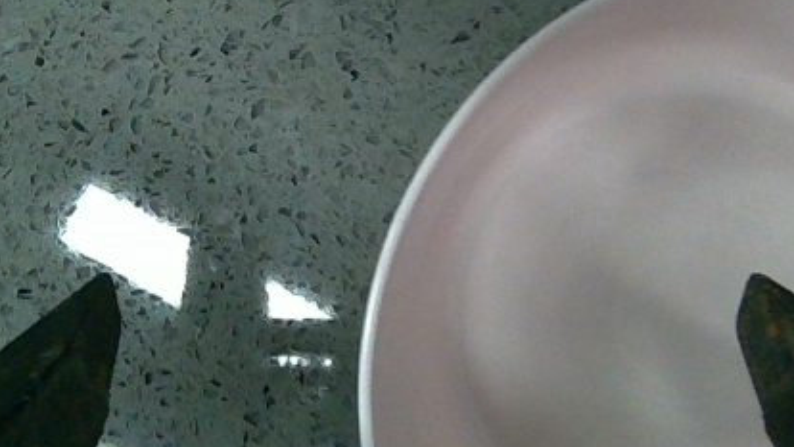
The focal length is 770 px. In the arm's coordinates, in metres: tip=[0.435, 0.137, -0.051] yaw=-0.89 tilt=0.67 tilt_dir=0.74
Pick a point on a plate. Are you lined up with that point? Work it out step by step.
Plate: pixel (745, 112)
Going straight down, the gripper lands at: (405, 282)
Gap right in the picture ≈ 0.062 m
Gap up in the picture ≈ 0.031 m
Picture right, in the arm's axes = (cos(yaw), sin(yaw)) = (cos(-0.89), sin(-0.89)) = (0.629, -0.777)
Picture up, in the arm's axes = (-sin(yaw), cos(yaw)) = (0.777, 0.629)
Move = gap right × picture right + gap up × picture up = 0.062 × (0.629, -0.777) + 0.031 × (0.777, 0.629) = (0.063, -0.029) m
Goal = tip + move = (0.435, 0.137) + (0.063, -0.029) = (0.498, 0.108) m
Distance to move = √(0.063² + (-0.029)²) = 0.069 m
Lined up (within 0.02 m)? 0.069 ≥ 0.02, so no
